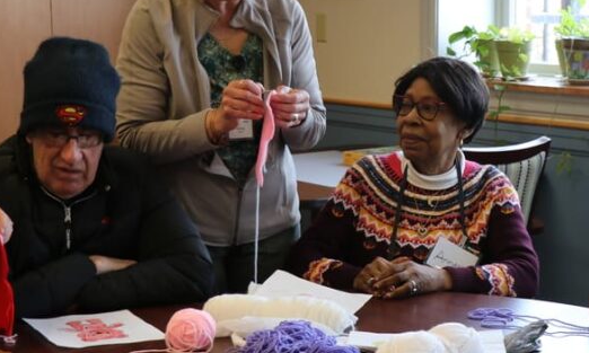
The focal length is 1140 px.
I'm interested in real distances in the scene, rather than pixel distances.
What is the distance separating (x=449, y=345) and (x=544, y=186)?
253 centimetres

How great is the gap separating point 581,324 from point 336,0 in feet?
9.81

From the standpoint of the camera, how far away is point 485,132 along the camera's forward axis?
442cm

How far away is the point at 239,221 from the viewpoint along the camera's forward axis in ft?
9.28

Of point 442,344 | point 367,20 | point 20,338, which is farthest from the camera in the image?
point 367,20

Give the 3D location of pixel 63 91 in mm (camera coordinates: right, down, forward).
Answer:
(-474, -173, 2380)

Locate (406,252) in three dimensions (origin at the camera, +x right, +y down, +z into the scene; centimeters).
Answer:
(27, 18, 272)

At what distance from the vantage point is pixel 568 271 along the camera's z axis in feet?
13.8

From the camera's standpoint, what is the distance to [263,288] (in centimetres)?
248

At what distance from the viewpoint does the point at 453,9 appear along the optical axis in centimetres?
455

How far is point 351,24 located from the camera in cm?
498

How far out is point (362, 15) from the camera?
492 cm

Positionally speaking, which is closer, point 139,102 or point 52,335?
point 52,335

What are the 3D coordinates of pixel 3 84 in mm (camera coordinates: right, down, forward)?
(-1324, -420, 5297)

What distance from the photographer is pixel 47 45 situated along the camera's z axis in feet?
8.15

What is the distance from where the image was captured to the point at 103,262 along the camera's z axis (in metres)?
2.47

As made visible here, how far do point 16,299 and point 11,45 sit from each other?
3.18 meters

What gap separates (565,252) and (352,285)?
1.81 m

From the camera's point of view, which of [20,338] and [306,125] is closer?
[20,338]

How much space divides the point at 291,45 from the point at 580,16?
1787 mm

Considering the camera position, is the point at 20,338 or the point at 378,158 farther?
the point at 378,158

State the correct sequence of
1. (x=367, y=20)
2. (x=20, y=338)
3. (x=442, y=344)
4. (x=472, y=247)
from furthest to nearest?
(x=367, y=20)
(x=472, y=247)
(x=20, y=338)
(x=442, y=344)

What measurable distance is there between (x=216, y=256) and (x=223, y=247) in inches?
1.2
